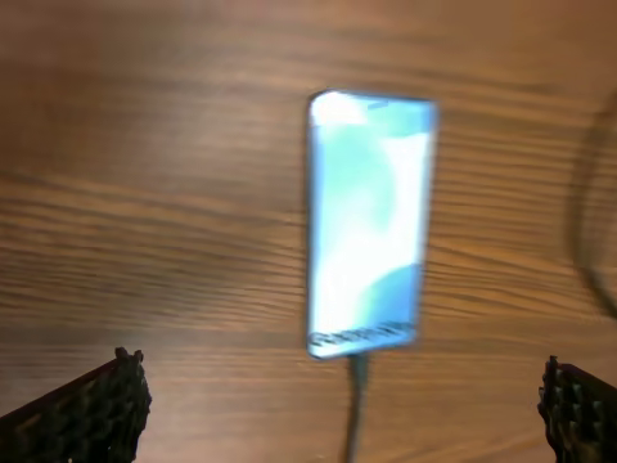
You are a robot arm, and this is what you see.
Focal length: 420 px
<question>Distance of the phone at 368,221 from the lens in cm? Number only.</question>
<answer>24.7</answer>
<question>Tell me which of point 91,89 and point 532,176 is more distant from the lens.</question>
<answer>point 532,176</answer>
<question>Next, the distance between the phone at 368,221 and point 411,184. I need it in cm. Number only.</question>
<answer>3.6</answer>
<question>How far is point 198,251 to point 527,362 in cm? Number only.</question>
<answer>28.4</answer>
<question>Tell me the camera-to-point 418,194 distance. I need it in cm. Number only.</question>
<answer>25.3</answer>
